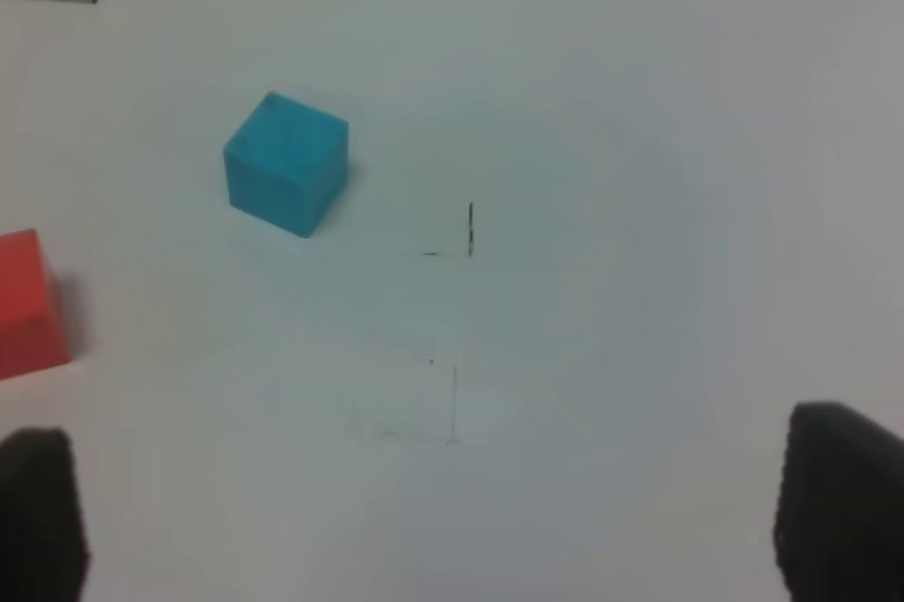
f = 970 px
Sideways adjustment for the blue cube? Report lengths in m.
left 0.045 meters

If the end effector travels 0.65 meters straight along where it's pointed, does it stop short of the blue cube? Answer yes or no.
no

